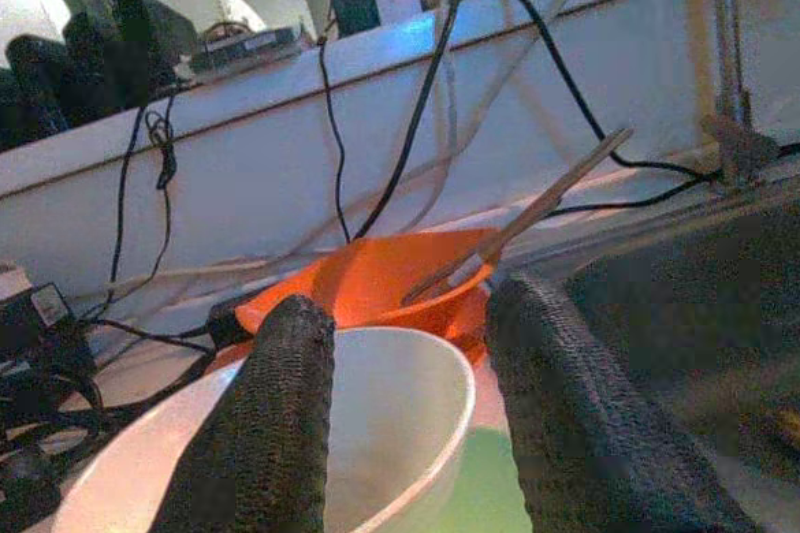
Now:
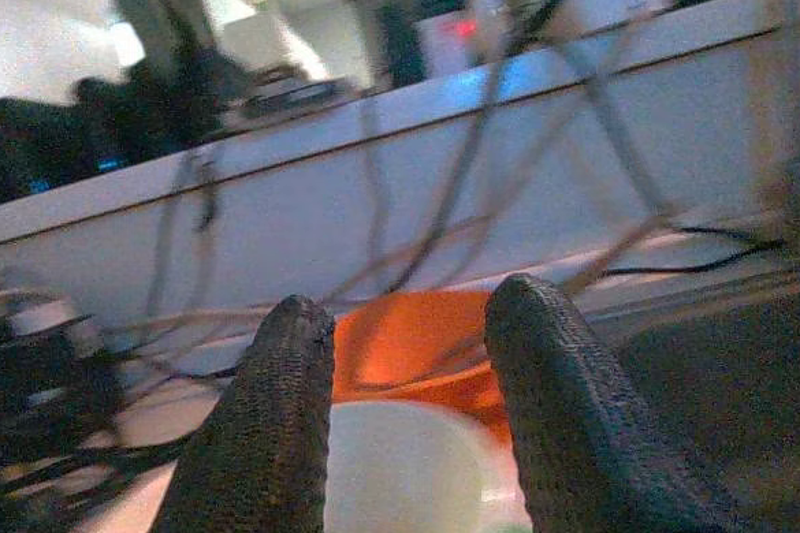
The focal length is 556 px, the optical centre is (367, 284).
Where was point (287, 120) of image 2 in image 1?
[241, 72]
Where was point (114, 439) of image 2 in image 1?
[89, 401]
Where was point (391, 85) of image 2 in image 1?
[342, 33]
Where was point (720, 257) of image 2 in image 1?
[664, 190]
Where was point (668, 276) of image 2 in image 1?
[618, 211]
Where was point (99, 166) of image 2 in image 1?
[44, 127]
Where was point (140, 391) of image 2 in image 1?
[110, 354]
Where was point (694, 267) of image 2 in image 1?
[641, 200]
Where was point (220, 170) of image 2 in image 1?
[176, 126]
